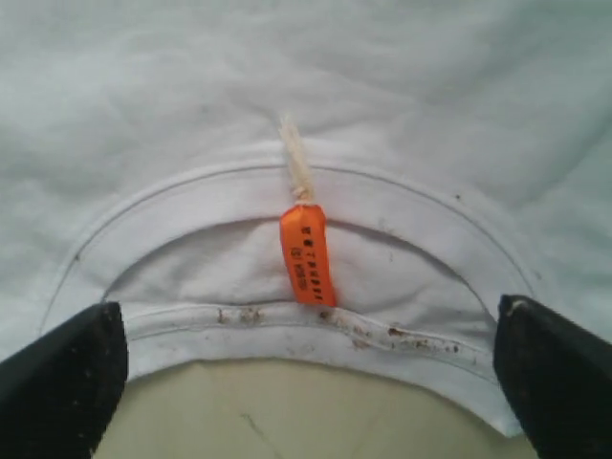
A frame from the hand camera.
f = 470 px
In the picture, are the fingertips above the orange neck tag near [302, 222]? no
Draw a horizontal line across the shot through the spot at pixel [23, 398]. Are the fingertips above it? yes
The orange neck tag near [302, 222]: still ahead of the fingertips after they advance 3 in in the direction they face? no
